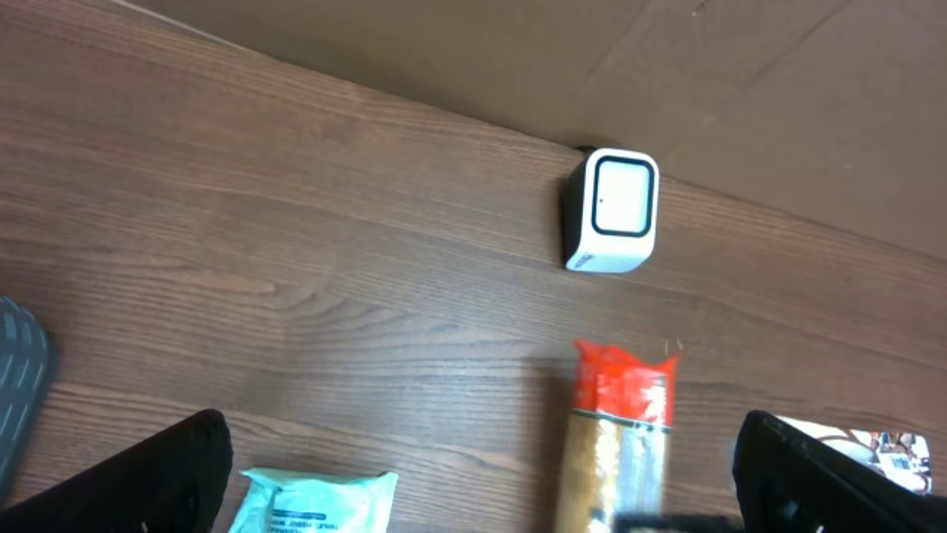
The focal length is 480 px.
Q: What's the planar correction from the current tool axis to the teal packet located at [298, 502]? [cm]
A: left by 15.1 centimeters, down by 28.3 centimeters
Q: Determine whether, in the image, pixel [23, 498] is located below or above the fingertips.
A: below
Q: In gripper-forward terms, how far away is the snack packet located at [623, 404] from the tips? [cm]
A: 25.8 centimeters
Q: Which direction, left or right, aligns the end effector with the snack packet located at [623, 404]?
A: right
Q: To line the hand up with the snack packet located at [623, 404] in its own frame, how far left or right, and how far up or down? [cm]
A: right by 13.0 centimeters, down by 22.4 centimeters
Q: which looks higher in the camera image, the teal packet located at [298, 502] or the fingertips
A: the fingertips
